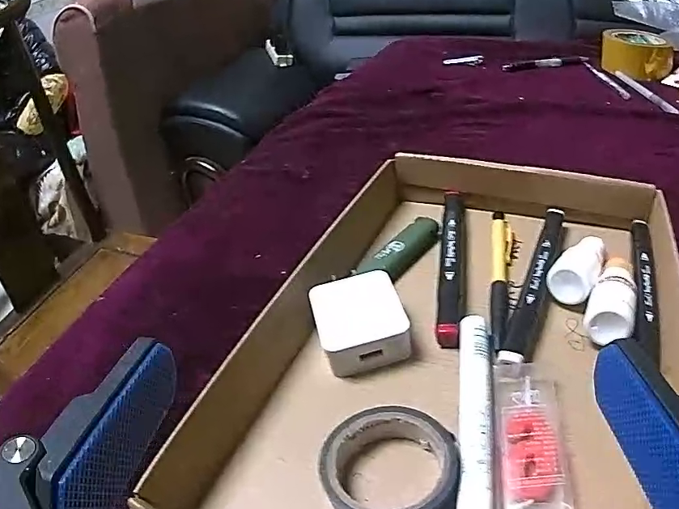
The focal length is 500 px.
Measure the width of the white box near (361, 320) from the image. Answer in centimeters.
Probably around 4.5 cm.

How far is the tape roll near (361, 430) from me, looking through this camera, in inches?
7.8 in or so.

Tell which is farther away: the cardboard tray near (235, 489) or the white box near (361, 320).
The white box.

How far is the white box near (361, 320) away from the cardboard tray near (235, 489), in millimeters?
They're about 104 mm apart.

